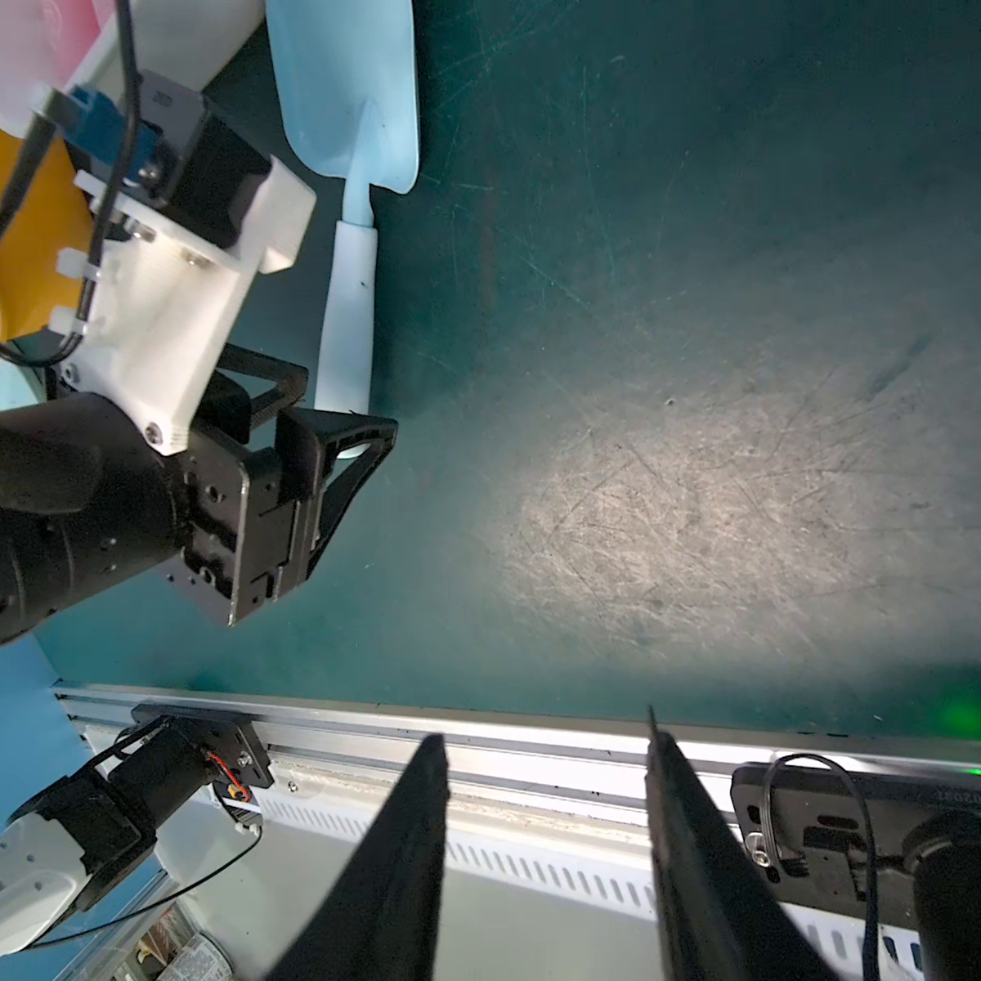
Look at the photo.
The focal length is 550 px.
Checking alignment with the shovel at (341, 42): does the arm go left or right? Left, that's it.
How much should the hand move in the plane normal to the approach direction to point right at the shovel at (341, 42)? Shift 0.077m left and 0.130m up.
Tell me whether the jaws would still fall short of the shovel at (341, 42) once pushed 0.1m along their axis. yes
